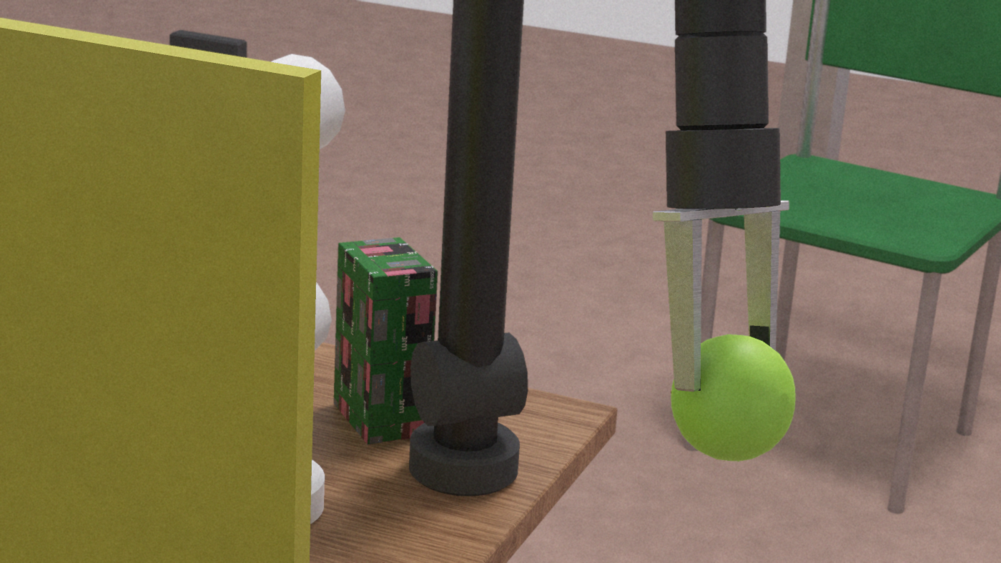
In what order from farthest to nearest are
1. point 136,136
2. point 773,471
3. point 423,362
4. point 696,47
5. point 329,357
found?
1. point 773,471
2. point 329,357
3. point 423,362
4. point 696,47
5. point 136,136

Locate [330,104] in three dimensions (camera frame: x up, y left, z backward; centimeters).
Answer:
(13.6, 13.1, -134.5)

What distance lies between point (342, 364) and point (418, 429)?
127 mm

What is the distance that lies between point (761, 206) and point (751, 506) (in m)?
1.919

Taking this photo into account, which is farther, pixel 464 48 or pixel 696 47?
pixel 464 48

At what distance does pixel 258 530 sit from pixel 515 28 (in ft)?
1.714

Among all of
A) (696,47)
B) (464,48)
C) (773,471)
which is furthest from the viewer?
(773,471)

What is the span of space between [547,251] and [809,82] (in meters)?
1.008

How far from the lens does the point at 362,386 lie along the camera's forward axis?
158.6 cm

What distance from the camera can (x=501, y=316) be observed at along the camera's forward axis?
148.4cm

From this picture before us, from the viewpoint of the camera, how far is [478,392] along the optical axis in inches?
58.43

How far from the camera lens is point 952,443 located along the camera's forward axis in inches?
126.52

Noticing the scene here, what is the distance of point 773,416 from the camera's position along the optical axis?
3.561 feet

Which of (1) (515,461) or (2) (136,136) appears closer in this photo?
(2) (136,136)

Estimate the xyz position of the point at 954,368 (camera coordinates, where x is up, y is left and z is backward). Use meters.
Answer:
(-0.176, -0.920, -3.549)

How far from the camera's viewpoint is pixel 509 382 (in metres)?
1.495

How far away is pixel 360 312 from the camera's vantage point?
5.156 ft

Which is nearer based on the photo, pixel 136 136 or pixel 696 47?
pixel 136 136

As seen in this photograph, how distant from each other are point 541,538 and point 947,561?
0.650 meters

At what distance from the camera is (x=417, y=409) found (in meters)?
1.528

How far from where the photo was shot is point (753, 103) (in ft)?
3.538

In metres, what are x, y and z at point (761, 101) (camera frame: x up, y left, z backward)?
(0.111, -0.161, -1.083)

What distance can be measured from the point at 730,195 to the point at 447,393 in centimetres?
46.6
